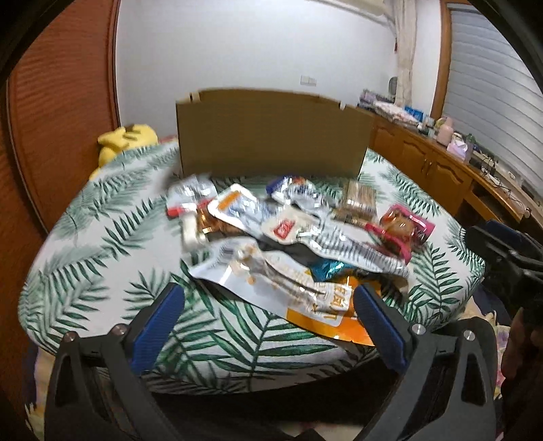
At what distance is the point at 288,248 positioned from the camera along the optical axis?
0.679ft

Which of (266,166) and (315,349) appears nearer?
(315,349)

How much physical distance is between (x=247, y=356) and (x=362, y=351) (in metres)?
0.091

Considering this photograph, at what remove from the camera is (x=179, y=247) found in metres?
0.198

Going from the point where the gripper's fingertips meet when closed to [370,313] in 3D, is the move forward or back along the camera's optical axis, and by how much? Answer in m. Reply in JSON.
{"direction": "back", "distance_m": 0.044}

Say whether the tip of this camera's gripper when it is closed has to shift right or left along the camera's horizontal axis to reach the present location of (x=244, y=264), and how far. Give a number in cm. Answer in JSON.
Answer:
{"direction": "left", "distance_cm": 2.1}

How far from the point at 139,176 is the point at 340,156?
35.1 cm

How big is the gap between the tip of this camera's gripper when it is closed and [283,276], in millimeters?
38

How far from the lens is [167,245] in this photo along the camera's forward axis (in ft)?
0.653

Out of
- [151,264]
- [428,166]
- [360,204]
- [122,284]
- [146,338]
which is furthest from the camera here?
[428,166]

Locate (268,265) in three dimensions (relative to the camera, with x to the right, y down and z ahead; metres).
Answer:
(-0.001, 0.034, 0.170)

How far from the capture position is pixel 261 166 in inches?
12.30

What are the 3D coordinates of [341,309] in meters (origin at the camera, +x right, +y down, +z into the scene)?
(0.054, 0.064, 0.143)

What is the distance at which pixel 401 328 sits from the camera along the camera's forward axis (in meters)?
0.063

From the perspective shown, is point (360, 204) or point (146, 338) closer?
point (146, 338)

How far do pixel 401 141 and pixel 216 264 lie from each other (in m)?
1.815

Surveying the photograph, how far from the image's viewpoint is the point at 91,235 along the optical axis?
19.2 centimetres

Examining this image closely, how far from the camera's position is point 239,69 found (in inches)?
60.52

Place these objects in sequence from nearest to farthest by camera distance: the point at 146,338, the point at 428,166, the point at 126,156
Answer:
the point at 146,338, the point at 126,156, the point at 428,166

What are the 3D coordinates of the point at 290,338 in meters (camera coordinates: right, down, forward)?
(0.015, 0.083, 0.136)

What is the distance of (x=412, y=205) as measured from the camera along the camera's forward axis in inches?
12.21

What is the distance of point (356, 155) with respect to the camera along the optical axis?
329 mm

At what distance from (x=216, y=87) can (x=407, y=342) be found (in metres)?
2.140

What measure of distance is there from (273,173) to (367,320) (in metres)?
0.273

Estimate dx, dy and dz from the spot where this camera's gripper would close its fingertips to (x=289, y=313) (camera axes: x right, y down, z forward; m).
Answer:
(0.015, 0.034, 0.022)

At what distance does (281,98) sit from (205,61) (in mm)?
1667

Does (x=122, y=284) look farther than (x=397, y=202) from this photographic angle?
No
